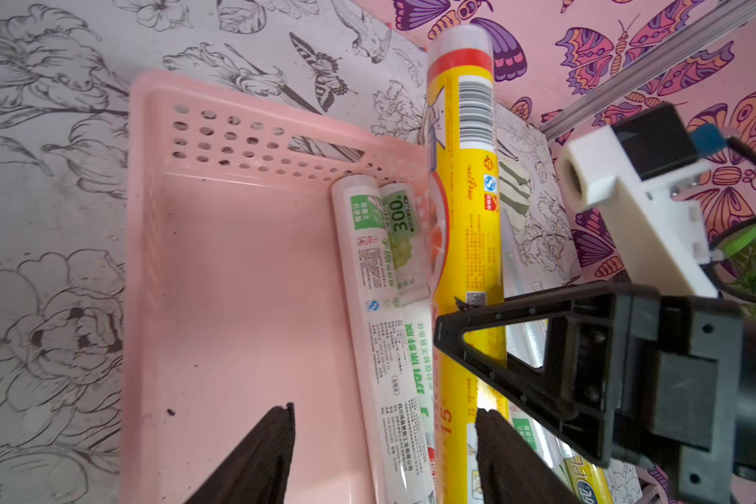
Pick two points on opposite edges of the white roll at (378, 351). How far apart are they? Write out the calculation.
Physical size: about 4.5 cm
Edges: (355, 355), (406, 347)
Size in pixels = sqrt((406 - 355)^2 + (355 - 347)^2) = 52 px
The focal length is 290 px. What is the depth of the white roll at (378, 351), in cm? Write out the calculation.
Depth = focal length * physical size / size in pixels = 290 * 4.5 / 52 = 25.1 cm
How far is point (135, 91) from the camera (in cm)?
16.0
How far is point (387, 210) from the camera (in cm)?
30.4
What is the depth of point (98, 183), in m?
0.204
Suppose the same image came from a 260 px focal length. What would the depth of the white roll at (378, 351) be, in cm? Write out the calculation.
Depth = focal length * physical size / size in pixels = 260 * 4.5 / 52 = 22.5 cm
